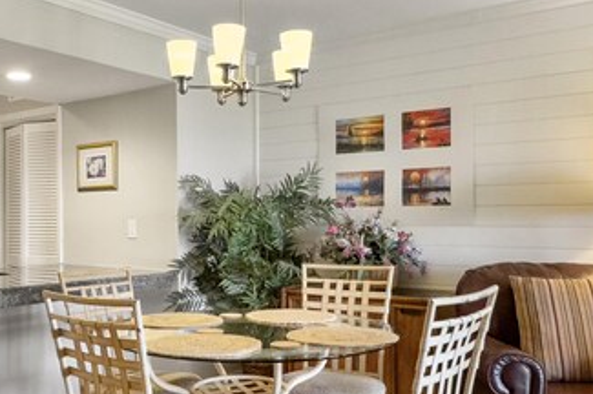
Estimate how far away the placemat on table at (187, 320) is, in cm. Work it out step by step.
Endpoints: (143, 320), (222, 320)
Real size ≈ 34.2 cm
Size in the image = 222 - 143 = 79 px
Focal length ≈ 670 px
Depth = focal length * real size / size in the image = 670 * 34.2 / 79 = 290.1 cm
